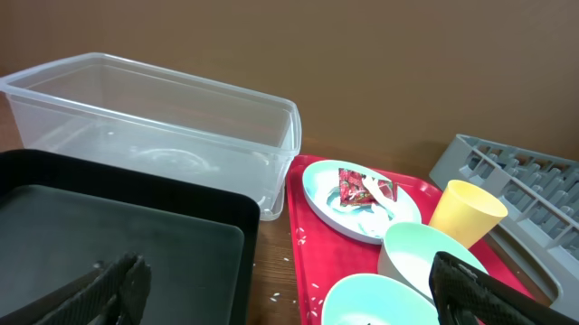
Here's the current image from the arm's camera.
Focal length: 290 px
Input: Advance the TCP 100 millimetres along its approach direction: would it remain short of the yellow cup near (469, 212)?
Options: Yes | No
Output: Yes
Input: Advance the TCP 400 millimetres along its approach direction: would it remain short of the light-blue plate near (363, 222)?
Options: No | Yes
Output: No
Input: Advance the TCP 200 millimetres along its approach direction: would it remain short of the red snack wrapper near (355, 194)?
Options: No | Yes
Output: Yes
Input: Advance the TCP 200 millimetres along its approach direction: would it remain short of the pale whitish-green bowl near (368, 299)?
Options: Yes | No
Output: No
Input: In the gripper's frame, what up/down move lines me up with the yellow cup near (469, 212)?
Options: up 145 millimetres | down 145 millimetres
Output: down 145 millimetres
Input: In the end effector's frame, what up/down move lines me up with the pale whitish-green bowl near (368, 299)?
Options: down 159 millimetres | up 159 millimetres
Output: down 159 millimetres
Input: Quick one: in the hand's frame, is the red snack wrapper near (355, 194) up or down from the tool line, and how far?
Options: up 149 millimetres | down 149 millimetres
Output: down 149 millimetres
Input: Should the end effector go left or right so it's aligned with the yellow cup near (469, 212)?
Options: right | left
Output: right
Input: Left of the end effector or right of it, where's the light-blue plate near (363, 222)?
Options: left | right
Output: right
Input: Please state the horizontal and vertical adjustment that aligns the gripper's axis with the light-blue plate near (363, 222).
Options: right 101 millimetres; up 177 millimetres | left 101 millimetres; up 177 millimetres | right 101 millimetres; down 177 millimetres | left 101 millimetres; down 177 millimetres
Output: right 101 millimetres; down 177 millimetres
